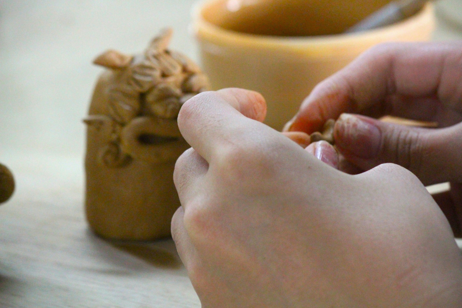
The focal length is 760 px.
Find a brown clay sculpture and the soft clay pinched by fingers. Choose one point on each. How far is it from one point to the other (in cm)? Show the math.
Brown clay sculpture: pixel (137, 140), depth ≈ 35.9 cm
Soft clay pinched by fingers: pixel (314, 136), depth ≈ 32.1 cm
Offset across the image ≈ 8.0 cm
Depth offset = 35.9 - 32.1 = 3.8 cm
Distance = √(offset across the image² + depth offset²) = √(8.0² + 3.8²) = 8.9 cm
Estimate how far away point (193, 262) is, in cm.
27.0
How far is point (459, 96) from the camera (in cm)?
34.7
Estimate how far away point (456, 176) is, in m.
0.32
